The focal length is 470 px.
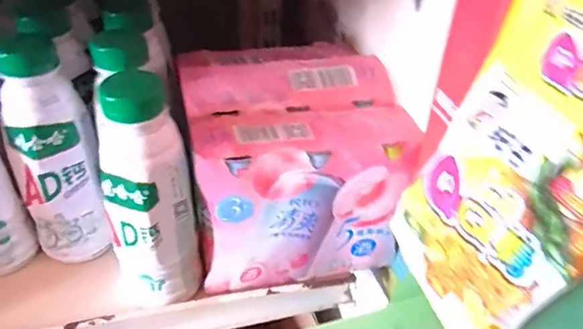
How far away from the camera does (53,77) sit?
331 millimetres

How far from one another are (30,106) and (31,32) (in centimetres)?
5.7

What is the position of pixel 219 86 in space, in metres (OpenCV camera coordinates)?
(-0.056, -0.061, 0.366)

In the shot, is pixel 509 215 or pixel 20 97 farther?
pixel 20 97

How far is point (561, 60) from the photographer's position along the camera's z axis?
175 millimetres

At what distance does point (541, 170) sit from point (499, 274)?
44 millimetres

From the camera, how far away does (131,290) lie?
367 mm

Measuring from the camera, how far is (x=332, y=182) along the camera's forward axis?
0.350 metres

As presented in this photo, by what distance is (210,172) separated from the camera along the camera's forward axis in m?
0.321

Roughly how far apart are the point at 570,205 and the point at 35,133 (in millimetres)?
328

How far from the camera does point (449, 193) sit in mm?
213

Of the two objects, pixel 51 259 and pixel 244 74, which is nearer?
pixel 244 74

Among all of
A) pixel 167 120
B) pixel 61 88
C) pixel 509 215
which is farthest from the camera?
pixel 61 88

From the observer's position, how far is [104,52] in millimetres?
326

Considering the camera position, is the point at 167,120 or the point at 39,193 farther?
the point at 39,193

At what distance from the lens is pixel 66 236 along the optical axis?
0.399 meters

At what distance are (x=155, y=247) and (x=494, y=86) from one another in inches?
9.75

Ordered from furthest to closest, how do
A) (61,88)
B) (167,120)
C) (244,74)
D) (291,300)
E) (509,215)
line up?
(291,300)
(244,74)
(61,88)
(167,120)
(509,215)

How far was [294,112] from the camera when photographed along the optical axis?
0.369m

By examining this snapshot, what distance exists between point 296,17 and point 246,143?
1.123ft

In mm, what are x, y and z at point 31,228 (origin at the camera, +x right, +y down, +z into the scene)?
(-228, 56, 410)

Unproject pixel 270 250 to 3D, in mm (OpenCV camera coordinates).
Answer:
(-17, 70, 378)
